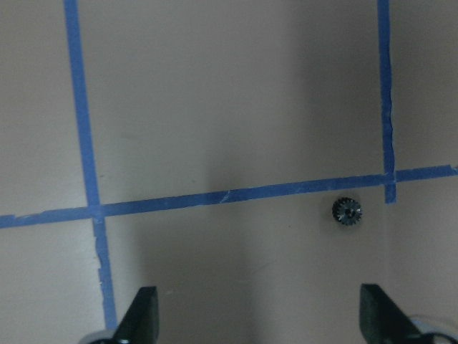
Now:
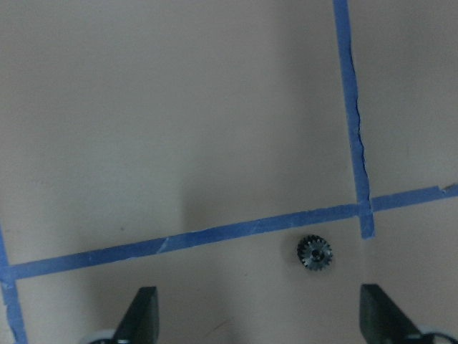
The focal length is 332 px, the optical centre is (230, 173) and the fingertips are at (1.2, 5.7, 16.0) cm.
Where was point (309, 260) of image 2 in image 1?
[342, 216]
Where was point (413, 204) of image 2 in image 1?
[429, 178]
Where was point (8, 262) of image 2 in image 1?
[100, 202]
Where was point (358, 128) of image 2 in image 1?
[390, 113]
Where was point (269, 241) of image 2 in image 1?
[310, 200]
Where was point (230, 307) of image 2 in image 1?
[274, 251]
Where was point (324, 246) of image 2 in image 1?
[355, 206]
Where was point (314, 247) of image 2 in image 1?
[347, 206]
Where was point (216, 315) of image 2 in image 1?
[262, 257]
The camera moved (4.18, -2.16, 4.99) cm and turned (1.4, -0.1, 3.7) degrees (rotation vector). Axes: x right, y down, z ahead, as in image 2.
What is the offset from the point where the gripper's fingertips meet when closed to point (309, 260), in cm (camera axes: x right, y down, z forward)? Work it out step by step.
Match in image 1: (342, 216)
Lens distortion: small
Corrected for the turn = (342, 216) rotated by (-1.4, 0.1, -3.7) degrees = (346, 217)
Shift in y = 217 - 260 = -43 px
Pixels from centre = 217 - 173 = 44 px
Depth = (focal length * move down - pixels from centre * move ahead) / shift = (332 * (-2.16) - 44 * 4.99) / (-43) = (-717.12 - 219.56) / (-43) = -936.68 / (-43) = 21.8 cm
Right of the camera = (x - centre x) * depth / focal length = (309 - 230) * 21.8 / 332 = 5.2 cm
Down from the camera = (y - centre y) * depth / focal length = (260 - 173) * 21.8 / 332 = 5.7 cm
Offset = (right, down, depth) - fingertips = (5.2, 5.7, 21.8) - (1.2, 5.7, 16.0) = (4.0, 0.0, 5.8) cm
Between the fingers? no
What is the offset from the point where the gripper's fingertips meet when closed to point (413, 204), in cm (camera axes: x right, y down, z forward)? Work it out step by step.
Match in image 1: (429, 178)
Lens distortion: small
Corrected for the turn = (429, 178) rotated by (-1.4, 0.1, -3.7) degrees = (430, 173)
Shift in y = 173 - 204 = -31 px
Pixels from centre = 173 - 173 = 0 px
Depth = (focal length * move down - pixels from centre * move ahead) / shift = (332 * (-2.16) - 0 * 4.99) / (-31) = (-717.12 - 0) / (-31) = -717.12 / (-31) = 23.1 cm
Right of the camera = (x - centre x) * depth / focal length = (413 - 230) * 23.1 / 332 = 12.7 cm
Down from the camera = (y - centre y) * depth / focal length = (204 - 173) * 23.1 / 332 = 2.2 cm
Offset = (right, down, depth) - fingertips = (12.7, 2.2, 23.1) - (1.2, 5.7, 16.0) = (11.5, -3.5, 7.1) cm
Between the fingers? no
